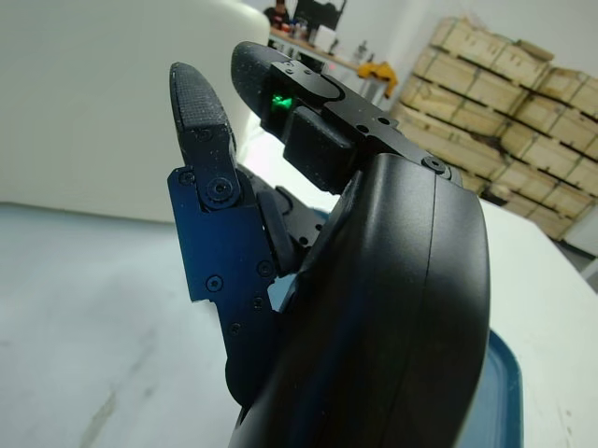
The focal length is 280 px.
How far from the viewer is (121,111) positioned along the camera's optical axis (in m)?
0.176

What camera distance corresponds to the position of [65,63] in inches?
6.03

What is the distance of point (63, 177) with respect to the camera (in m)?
0.191

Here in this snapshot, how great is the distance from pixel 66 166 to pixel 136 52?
9.1 cm

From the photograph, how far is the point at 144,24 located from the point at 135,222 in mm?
139

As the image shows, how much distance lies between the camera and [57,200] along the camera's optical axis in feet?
0.654

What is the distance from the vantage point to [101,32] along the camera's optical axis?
5.85 inches

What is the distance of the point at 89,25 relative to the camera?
0.145 m

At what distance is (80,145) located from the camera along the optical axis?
0.182 metres

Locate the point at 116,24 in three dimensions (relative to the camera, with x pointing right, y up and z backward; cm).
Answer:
(-9.3, 10.5, -14.8)

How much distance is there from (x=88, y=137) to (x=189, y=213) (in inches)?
6.15

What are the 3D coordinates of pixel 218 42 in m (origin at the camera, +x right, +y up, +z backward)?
(-0.043, 0.104, -0.165)

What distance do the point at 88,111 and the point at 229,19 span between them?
4.00 inches

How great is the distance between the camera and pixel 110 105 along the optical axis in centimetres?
17.2

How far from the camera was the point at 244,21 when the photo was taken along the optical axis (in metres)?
0.163

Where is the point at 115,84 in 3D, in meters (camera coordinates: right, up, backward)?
(-0.104, 0.081, -0.166)
